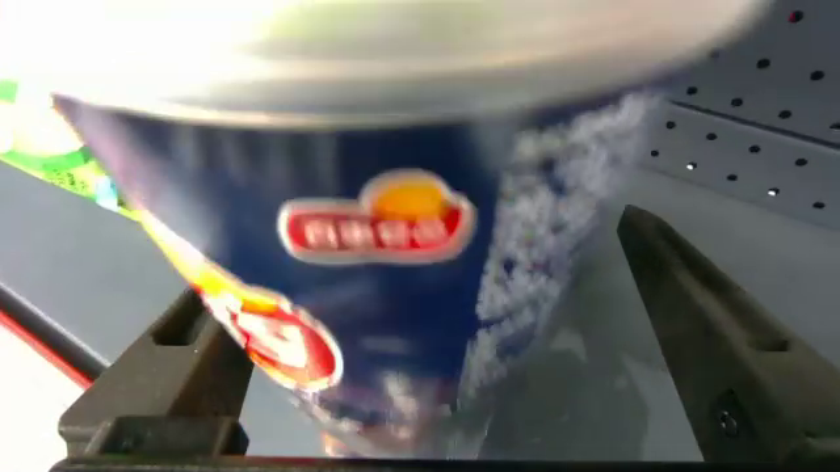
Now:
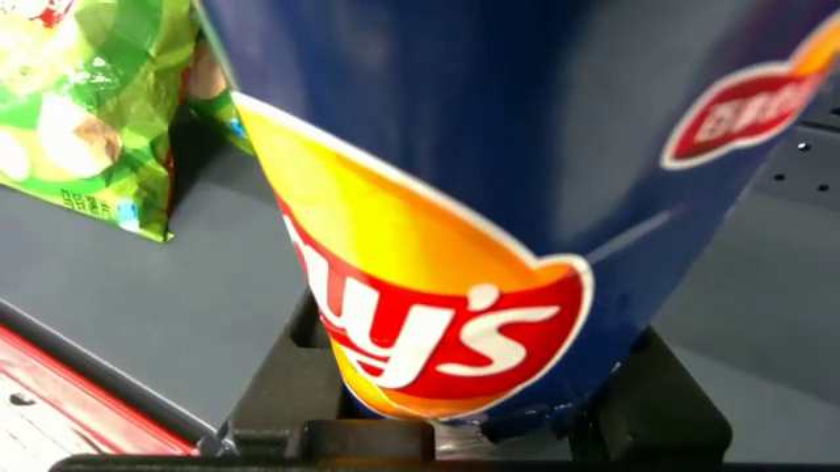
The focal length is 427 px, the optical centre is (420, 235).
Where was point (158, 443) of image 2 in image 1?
hidden
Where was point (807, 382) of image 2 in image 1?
hidden
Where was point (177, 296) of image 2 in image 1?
[150, 277]
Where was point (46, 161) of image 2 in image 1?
[27, 136]
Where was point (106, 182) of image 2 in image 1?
[85, 161]
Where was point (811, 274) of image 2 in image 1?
[789, 294]
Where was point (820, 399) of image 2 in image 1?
hidden
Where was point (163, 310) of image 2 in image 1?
[135, 289]
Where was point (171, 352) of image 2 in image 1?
[138, 331]
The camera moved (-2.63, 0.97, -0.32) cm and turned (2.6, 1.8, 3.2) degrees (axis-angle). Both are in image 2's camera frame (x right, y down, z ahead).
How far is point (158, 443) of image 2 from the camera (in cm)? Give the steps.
Match in image 1: hidden, so can't triangulate
Depth by eye ≈ 20.7 cm
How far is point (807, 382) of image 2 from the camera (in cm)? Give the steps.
Match in image 1: hidden, so can't triangulate
Depth by eye ≈ 20.7 cm
